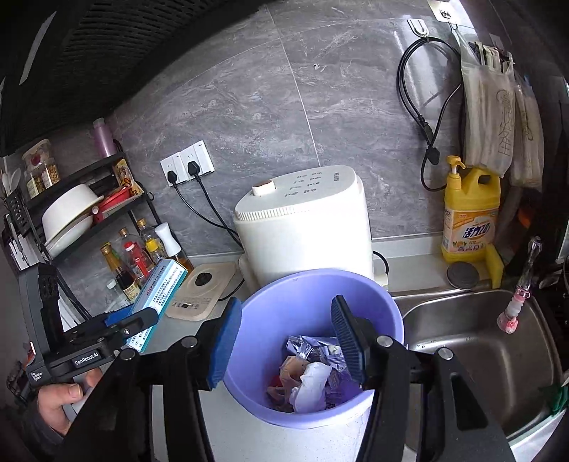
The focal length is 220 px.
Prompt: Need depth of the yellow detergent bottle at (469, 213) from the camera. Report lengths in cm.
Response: 31.7 cm

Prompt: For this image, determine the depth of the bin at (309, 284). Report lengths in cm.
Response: 28.5 cm

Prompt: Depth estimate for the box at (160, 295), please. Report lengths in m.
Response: 0.187 m

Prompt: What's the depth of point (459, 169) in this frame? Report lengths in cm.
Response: 30.7 cm

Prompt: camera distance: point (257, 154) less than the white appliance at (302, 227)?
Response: No

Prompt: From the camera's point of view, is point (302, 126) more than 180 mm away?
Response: Yes

